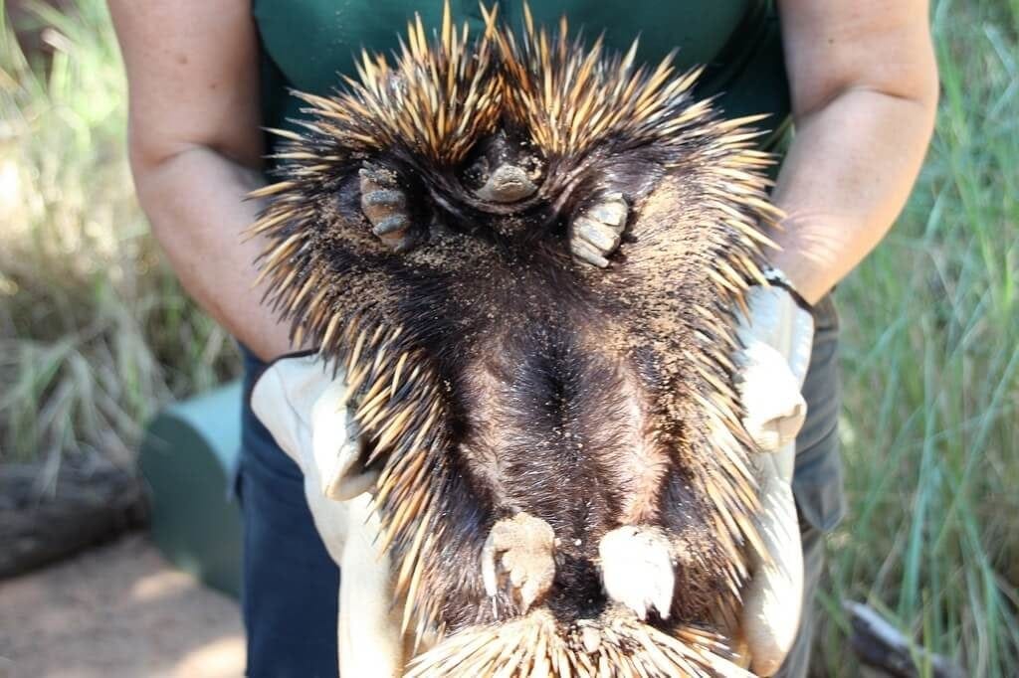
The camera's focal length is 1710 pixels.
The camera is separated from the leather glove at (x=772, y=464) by 99.5 centimeters.
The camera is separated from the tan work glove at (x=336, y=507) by 101.9 centimeters.
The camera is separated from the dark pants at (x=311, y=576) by 115.0 centimeters.
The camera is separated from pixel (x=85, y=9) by 243.3 centimeters.
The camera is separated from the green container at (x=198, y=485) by 192.2 centimeters.
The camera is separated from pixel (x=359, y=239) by 95.3 centimeters.
